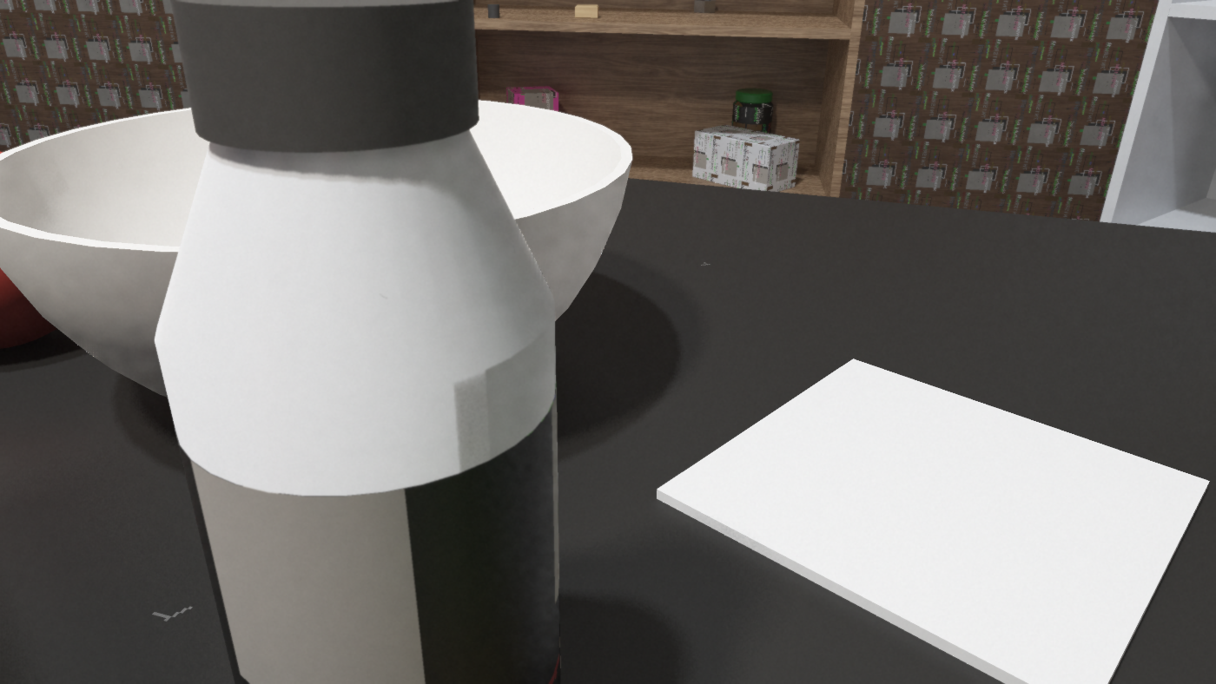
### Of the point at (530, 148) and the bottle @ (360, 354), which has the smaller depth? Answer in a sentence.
Between the point at (530, 148) and the bottle @ (360, 354), the one more in the foreground is the bottle @ (360, 354).

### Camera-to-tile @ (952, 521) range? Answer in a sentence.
The estimated depth of the tile @ (952, 521) from the camera is 19.5 centimeters.

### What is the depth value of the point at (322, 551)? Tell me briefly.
The depth at the point at (322, 551) is 9.3 centimeters.

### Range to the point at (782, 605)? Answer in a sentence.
Along the camera's viewing axis, the point at (782, 605) is 17.4 centimeters out.

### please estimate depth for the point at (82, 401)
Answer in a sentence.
From the lens, the point at (82, 401) is about 24.4 centimeters away.

